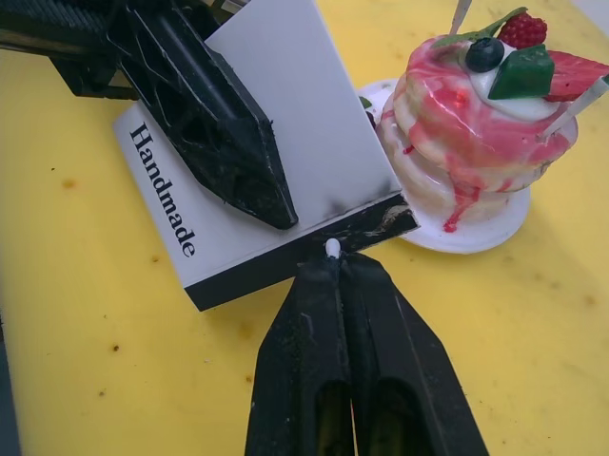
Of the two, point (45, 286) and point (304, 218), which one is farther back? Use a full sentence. In terms of distance to the camera, between point (45, 286) and point (304, 218) the larger belongs to point (45, 286).
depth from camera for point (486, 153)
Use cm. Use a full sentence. Point (486, 153) sits 15.9 centimetres from the camera.
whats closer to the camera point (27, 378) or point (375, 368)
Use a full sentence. Looking at point (27, 378) and point (375, 368), what sits nearer the lens is point (375, 368).
